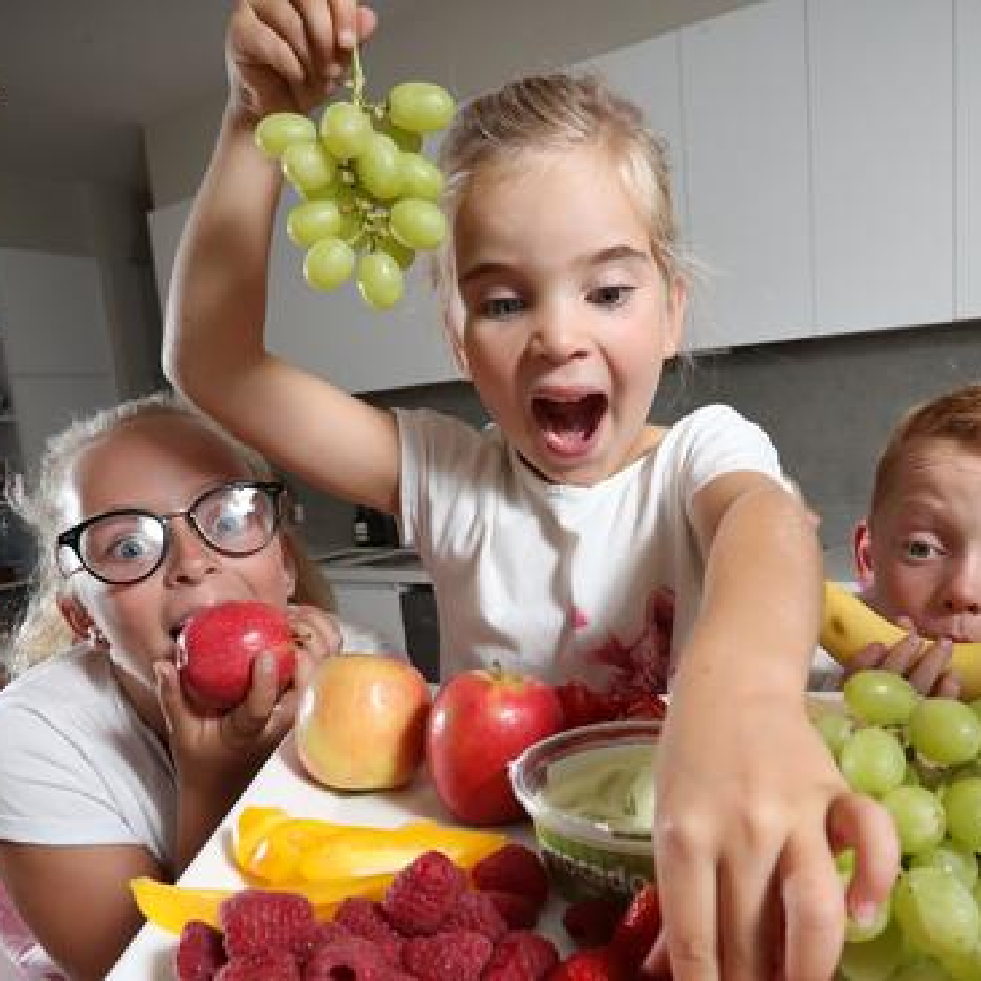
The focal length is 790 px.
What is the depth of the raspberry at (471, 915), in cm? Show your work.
Endpoints: (450, 913), (508, 926)
Real size ≈ 2.8 cm
Size in the image = √((508 − 450)² + (926 − 913)²) = 59 px
Distance from the camera = focal length × real size / size in the image = 790 × 2.8 / 59 = 37.5 cm
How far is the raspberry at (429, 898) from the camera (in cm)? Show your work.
Endpoints: (454, 862), (396, 929)
Real size ≈ 4.2 cm
Size in the image = √((454 − 396)² + (929 − 862)²) = 89 px
Distance from the camera = focal length × real size / size in the image = 790 × 4.2 / 89 = 37.3 cm
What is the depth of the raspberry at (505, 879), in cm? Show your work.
Endpoints: (473, 867), (549, 889)
Real size ≈ 4.2 cm
Size in the image = √((549 − 473)² + (889 − 867)²) = 79 px
Distance from the camera = focal length × real size / size in the image = 790 × 4.2 / 79 = 42.0 cm
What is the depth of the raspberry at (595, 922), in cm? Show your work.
Endpoints: (562, 918), (619, 918)
Real size ≈ 2.8 cm
Size in the image = 619 − 562 = 57 px
Distance from the camera = focal length × real size / size in the image = 790 × 2.8 / 57 = 38.8 cm
